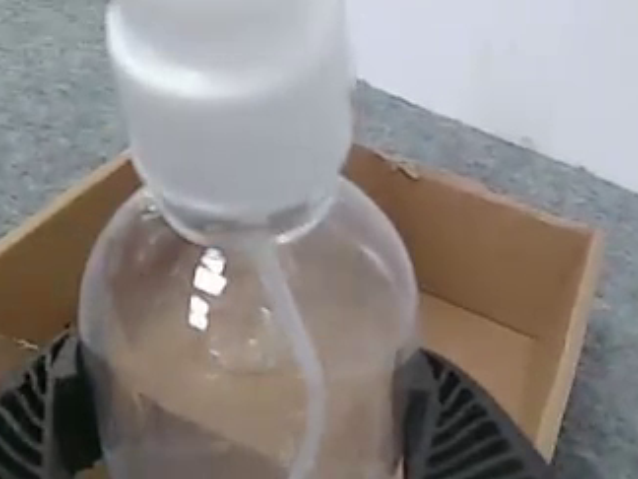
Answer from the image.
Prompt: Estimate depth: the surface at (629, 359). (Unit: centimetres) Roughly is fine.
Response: 32 centimetres, roughly.

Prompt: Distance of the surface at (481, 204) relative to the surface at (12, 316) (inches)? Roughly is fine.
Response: My estimate is 7 inches.

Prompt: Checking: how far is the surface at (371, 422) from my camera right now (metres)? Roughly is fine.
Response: About 0.12 metres.

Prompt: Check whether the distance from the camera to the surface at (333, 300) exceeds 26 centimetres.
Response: no

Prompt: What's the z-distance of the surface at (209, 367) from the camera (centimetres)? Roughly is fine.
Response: The surface at (209, 367) sits about 11 centimetres away.

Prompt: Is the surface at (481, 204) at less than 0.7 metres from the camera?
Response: yes

